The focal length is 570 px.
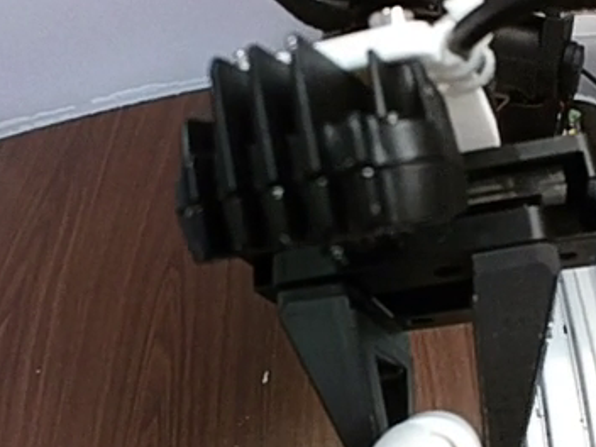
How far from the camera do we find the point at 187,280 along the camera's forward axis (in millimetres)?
494

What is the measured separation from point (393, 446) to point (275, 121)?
0.282 feet

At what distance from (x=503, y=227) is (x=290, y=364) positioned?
1.047ft

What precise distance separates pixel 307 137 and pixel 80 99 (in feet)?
2.490

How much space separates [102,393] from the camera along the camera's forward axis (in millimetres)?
445

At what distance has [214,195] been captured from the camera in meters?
0.066

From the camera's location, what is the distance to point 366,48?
75mm

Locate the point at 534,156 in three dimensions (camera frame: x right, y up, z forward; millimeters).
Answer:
(56, 17, 127)

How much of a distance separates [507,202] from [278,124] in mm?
84

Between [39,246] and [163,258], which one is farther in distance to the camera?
[39,246]

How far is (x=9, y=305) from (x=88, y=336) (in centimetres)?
12.3

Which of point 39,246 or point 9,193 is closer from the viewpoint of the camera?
point 39,246

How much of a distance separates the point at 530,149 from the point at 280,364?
327 mm

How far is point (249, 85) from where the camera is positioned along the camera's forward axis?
6.4 centimetres

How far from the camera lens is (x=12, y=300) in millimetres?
537

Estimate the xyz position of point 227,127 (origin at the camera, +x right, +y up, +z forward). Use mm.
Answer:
(-8, 11, 64)

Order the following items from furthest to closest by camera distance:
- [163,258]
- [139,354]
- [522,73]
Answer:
[163,258] > [139,354] > [522,73]

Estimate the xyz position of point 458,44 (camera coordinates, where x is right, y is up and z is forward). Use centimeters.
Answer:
(2.4, 2.8, 8.3)

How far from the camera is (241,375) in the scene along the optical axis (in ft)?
1.392

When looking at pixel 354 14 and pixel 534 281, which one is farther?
pixel 354 14

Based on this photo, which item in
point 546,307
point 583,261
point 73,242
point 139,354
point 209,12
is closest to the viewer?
point 546,307

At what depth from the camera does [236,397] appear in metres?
0.415

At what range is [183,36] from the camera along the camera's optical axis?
0.673m
